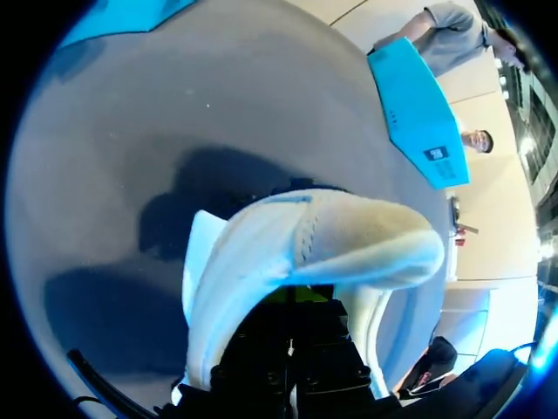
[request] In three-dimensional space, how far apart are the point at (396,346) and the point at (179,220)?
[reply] 44.1 centimeters
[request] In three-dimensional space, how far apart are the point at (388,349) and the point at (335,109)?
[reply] 42.2 centimeters
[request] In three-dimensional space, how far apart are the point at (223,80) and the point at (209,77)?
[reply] 1.4 centimeters
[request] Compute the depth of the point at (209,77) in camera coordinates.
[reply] 11.8 centimeters
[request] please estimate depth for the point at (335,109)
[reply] 20.4 centimeters
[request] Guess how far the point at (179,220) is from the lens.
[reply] 10.4 centimeters
